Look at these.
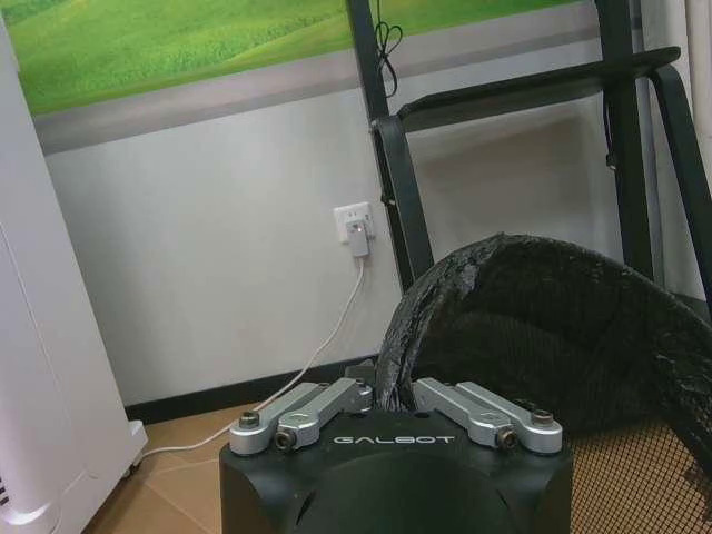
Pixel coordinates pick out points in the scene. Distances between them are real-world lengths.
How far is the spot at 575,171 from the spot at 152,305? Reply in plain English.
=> It comes to 41.6 in.
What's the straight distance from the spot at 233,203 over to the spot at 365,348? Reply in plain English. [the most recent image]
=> My estimate is 18.5 in.
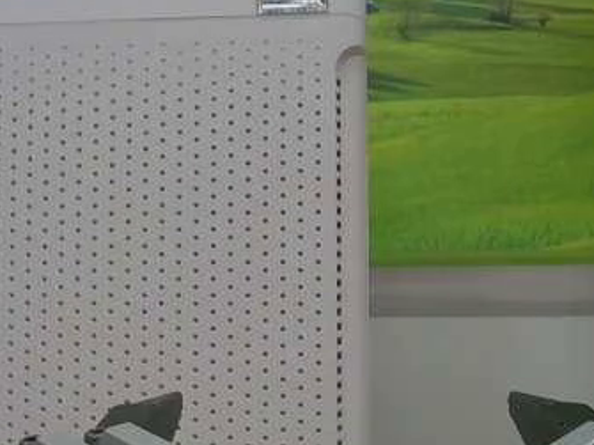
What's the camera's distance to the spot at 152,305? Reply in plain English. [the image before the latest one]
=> It's about 41.2 in away.
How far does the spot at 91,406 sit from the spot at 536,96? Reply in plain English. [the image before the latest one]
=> That's roughly 37.6 in.
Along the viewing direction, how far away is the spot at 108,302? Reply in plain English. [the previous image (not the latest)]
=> Estimated at 41.0 in.
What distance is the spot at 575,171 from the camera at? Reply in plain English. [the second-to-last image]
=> Around 40.6 in.
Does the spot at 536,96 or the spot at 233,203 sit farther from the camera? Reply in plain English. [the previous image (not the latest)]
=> It's the spot at 233,203.
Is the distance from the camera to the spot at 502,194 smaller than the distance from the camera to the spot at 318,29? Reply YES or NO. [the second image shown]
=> NO
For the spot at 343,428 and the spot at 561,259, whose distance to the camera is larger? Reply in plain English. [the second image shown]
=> I'd go with the spot at 561,259.
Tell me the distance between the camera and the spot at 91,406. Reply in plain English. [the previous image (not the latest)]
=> I'd estimate 28.8 in.
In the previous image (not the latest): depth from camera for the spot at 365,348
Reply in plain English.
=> 42.8 in from the camera.
